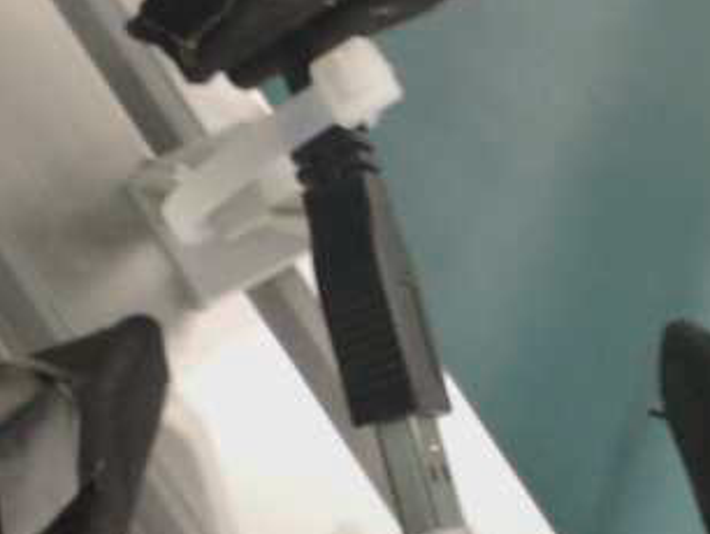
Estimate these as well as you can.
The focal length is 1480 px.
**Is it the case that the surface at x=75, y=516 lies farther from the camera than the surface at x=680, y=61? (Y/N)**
N.

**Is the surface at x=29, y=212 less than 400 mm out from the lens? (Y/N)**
Y.

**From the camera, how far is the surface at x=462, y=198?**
Somewhere near 232 mm.

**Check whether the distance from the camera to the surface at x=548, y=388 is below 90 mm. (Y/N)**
N.

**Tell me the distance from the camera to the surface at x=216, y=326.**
Maybe 183 mm.

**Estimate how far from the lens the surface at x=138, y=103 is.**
About 188 mm.

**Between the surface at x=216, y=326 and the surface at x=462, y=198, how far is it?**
Approximately 62 mm.

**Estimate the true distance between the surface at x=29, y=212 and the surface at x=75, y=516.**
Straight line: 52 mm.

